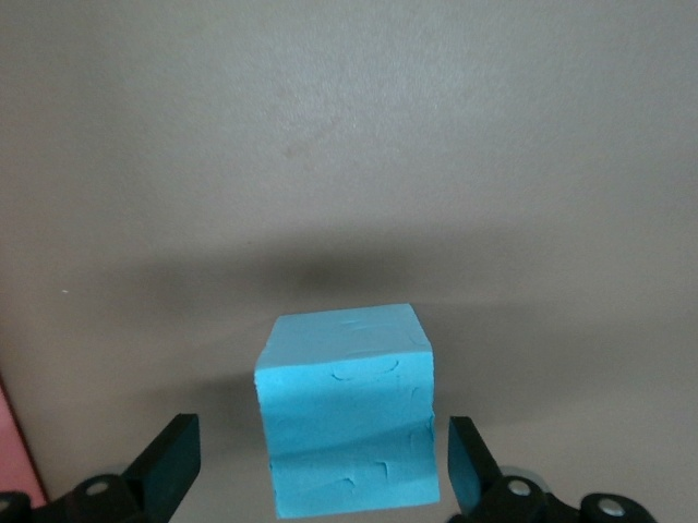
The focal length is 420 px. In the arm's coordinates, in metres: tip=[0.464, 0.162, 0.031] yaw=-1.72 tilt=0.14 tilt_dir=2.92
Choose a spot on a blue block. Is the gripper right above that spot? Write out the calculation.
Blue block: at (345, 376)
Spot straight below the gripper: (325, 425)
Error right in the picture ≈ 0.010 m
Error up in the picture ≈ 0.031 m
Picture right, in the arm's axes = (cos(yaw), sin(yaw)) = (cos(-1.72), sin(-1.72)) = (-0.149, -0.989)
Picture up, in the arm's axes = (-sin(yaw), cos(yaw)) = (0.989, -0.149)
Move = error right × picture right + error up × picture up = 0.010 × (-0.149, -0.989) + 0.031 × (0.989, -0.149) = (0.029, -0.015) m
Goal = tip + move = (0.464, 0.162) + (0.029, -0.015) = (0.493, 0.147) m
Length of the move = √(0.029² + (-0.015)²) = 0.033 m
Lined up (within 0.02 m)? 0.033 ≥ 0.02, so no
